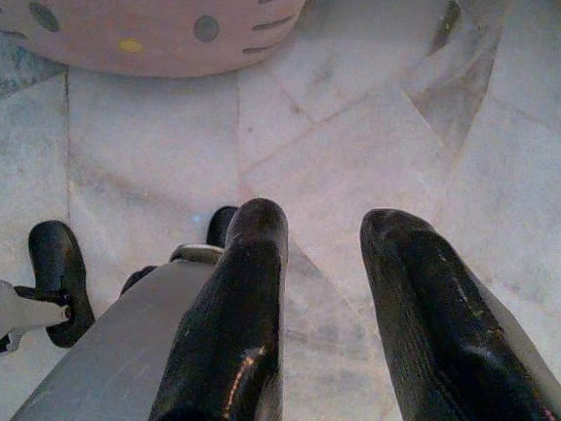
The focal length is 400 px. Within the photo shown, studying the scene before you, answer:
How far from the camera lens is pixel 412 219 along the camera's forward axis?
8.8cm

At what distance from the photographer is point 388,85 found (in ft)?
2.094

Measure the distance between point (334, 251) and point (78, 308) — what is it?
399 millimetres

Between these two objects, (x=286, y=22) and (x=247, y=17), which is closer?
(x=247, y=17)

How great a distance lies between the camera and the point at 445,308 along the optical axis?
2.44 inches

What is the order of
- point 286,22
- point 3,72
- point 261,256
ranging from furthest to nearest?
point 3,72
point 286,22
point 261,256

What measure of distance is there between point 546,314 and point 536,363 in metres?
0.756

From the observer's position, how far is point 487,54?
0.651 metres

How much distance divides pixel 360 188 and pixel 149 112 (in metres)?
0.355

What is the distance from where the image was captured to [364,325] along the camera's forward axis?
0.644m

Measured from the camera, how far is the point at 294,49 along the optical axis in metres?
0.625

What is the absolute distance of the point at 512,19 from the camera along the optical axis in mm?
654

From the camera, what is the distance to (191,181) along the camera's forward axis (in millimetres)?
621

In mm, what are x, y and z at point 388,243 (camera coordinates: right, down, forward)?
(22, 7, 81)

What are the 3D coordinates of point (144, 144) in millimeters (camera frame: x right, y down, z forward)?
(-213, -104, 612)

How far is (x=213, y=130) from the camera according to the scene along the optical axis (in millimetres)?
619

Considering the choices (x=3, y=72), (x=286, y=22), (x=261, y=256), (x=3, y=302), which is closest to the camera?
(x=261, y=256)

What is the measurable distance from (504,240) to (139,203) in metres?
0.601

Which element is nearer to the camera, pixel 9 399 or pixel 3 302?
pixel 3 302

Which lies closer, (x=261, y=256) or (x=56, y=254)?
(x=261, y=256)

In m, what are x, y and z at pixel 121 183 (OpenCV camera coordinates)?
(-0.250, -0.043, 0.613)

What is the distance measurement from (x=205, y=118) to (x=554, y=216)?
0.601m

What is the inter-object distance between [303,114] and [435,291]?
1.933ft
